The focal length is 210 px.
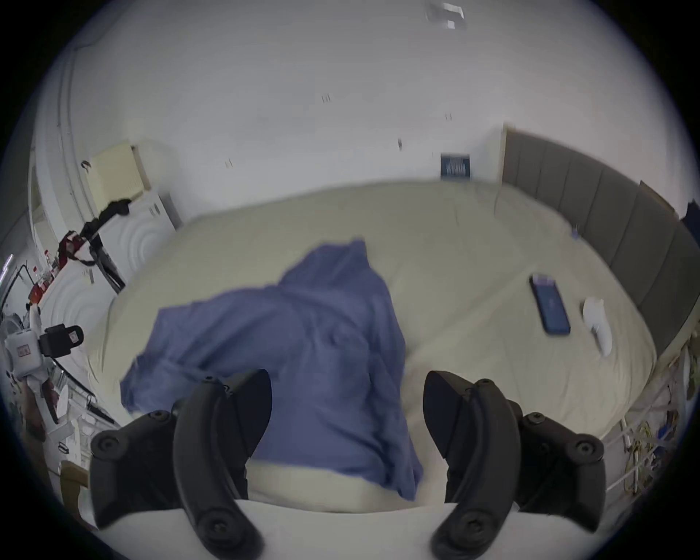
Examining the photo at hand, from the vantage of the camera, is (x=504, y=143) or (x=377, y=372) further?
(x=504, y=143)

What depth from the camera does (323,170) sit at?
1019mm

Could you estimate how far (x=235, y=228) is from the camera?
798 mm

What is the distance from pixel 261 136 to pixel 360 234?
879 mm

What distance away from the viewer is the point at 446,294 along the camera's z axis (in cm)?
37.9

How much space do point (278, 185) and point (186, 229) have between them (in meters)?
0.630

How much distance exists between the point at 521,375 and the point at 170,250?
135.4 cm

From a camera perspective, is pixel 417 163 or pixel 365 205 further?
pixel 417 163

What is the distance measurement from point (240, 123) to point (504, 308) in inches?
54.22

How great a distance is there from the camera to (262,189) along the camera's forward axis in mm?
1092

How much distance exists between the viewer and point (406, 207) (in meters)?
0.676

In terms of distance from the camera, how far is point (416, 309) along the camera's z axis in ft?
1.198

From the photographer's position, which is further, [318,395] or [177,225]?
[177,225]

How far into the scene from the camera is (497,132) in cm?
76.1

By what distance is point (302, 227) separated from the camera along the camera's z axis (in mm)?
672

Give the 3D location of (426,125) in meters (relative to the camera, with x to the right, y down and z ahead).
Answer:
(0.388, -0.789, 0.822)

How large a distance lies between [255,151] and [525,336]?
1.349 meters

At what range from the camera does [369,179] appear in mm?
1042

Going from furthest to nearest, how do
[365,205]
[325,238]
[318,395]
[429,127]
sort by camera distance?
[429,127]
[365,205]
[325,238]
[318,395]

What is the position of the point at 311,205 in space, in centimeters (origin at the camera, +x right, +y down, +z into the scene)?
(-16.2, -31.4, 82.3)

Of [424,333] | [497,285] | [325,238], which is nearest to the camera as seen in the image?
[424,333]

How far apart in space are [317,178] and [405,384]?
3.592 feet

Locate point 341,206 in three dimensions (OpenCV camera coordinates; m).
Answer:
(-0.033, -0.279, 0.756)
